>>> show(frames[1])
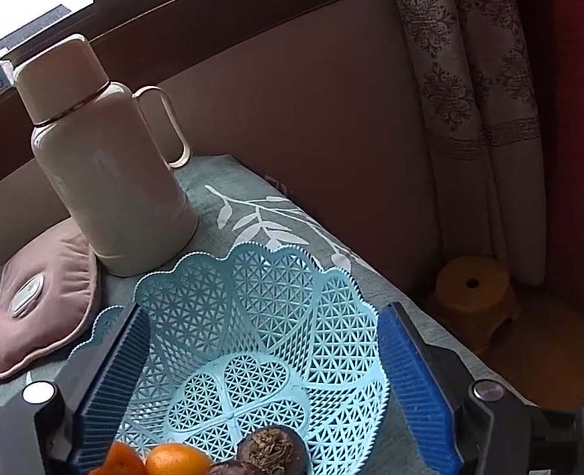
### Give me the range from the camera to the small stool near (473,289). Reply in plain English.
The small stool near (473,289) sits about 94.1 centimeters away.

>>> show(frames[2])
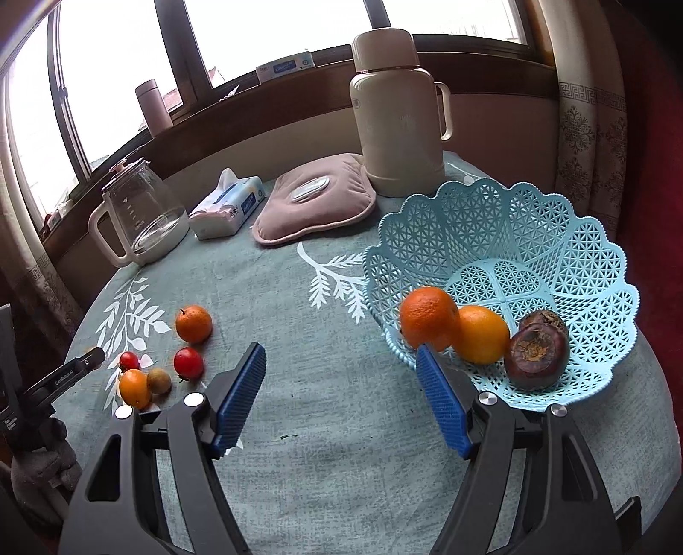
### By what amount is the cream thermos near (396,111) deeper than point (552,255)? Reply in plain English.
9.3 centimeters.

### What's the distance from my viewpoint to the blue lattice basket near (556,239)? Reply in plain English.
About 17.9 centimeters.

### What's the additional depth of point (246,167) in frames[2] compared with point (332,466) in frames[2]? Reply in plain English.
Roughly 41.8 centimeters.

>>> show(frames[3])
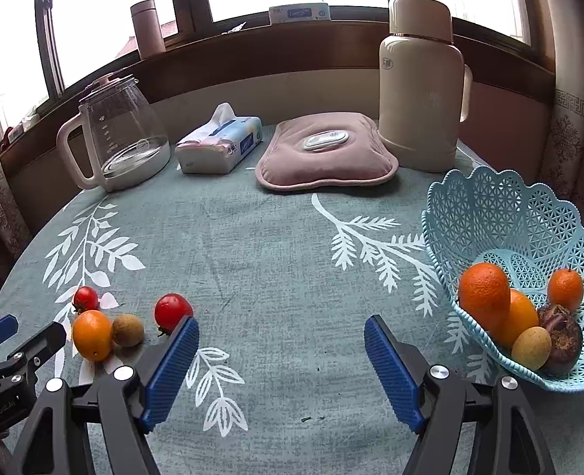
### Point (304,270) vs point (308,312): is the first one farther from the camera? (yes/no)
yes

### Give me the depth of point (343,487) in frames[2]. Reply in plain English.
I'd estimate 12.0 centimeters.

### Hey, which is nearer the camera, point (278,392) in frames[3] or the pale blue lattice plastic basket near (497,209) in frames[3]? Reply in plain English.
Point (278,392) in frames[3], I think.

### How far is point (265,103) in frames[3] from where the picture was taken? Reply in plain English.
It's 52.2 centimeters away.

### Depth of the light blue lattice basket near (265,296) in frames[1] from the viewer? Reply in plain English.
I'd estimate 28.9 centimeters.

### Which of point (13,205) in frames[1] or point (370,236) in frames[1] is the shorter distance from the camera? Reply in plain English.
Point (13,205) in frames[1], it seems.

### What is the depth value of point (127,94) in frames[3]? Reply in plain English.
Point (127,94) in frames[3] sits about 32.9 centimeters away.

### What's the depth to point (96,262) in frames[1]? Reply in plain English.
It's about 42.1 centimeters away.

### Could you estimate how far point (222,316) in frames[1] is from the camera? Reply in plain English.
The depth is 29.8 centimeters.

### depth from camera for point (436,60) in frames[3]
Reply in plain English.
Looks like 23.2 centimeters.

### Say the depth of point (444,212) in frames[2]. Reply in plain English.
Roughly 22.8 centimeters.

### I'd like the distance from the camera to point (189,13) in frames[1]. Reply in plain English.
About 57.3 centimeters from the camera.

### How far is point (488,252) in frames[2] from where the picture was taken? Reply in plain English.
I'd estimate 22.0 centimeters.

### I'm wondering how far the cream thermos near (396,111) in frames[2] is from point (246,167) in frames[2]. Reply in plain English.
Close to 40.2 centimeters.

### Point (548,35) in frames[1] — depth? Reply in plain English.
Its depth is about 65.0 centimeters.

